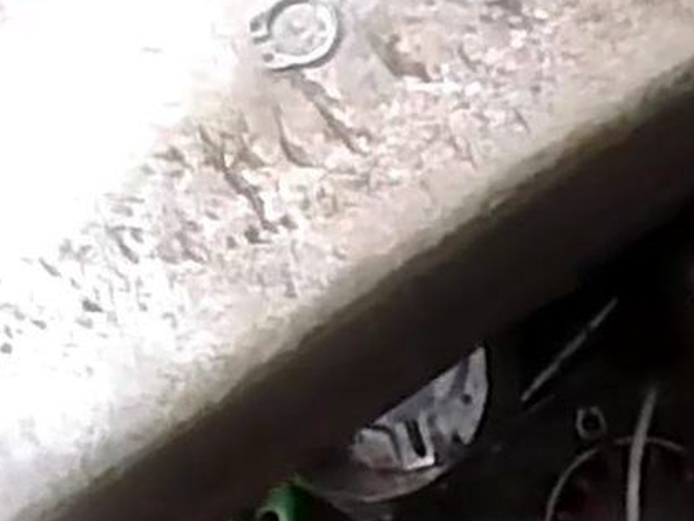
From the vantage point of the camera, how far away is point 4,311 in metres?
0.23

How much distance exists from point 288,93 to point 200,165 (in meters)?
0.02

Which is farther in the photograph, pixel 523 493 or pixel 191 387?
pixel 523 493

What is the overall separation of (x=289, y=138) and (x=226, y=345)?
0.04m

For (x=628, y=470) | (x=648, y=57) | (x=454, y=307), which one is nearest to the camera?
(x=648, y=57)

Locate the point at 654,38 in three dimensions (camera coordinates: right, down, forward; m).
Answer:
(0.053, -0.038, 0.226)

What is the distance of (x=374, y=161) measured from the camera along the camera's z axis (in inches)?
9.02

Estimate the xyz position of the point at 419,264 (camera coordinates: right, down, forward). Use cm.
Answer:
(1.2, 0.1, 22.6)

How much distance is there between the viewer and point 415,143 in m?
0.23

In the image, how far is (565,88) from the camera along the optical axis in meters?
0.23

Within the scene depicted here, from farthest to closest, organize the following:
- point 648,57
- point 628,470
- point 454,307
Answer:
point 628,470, point 454,307, point 648,57

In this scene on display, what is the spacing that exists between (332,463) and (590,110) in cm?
42.1

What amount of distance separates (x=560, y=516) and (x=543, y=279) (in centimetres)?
33.7

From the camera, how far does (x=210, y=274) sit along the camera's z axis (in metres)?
0.23

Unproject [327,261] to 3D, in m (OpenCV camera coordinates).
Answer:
(-0.003, 0.000, 0.226)

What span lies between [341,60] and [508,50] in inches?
1.16

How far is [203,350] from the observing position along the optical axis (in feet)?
0.74

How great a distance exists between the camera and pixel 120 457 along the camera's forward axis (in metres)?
0.23

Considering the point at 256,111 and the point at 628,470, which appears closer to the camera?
the point at 256,111

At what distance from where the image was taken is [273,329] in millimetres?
226

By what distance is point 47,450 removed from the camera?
22.7cm

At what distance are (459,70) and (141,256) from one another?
6.4cm
